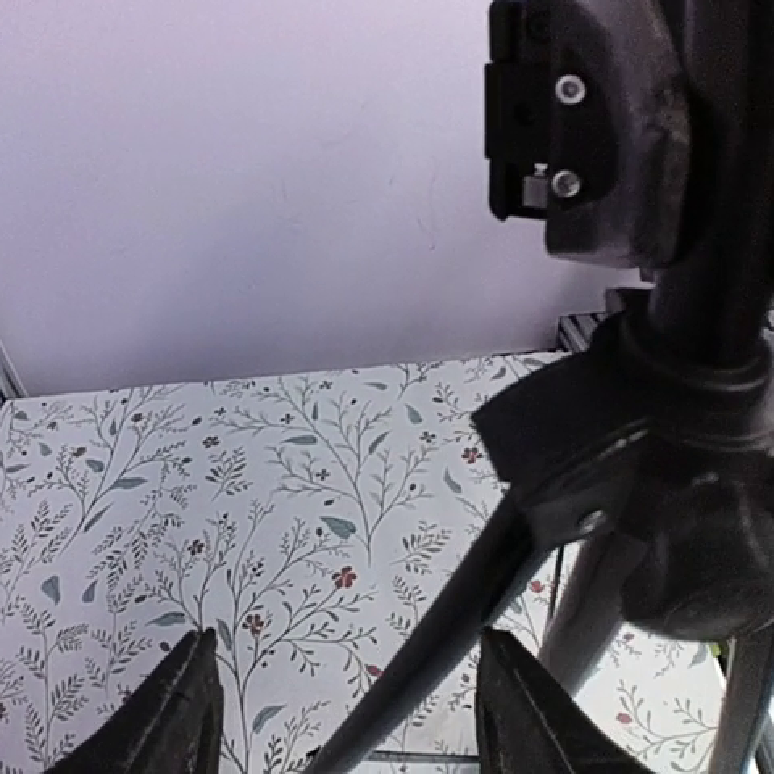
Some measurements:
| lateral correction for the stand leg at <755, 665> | right |
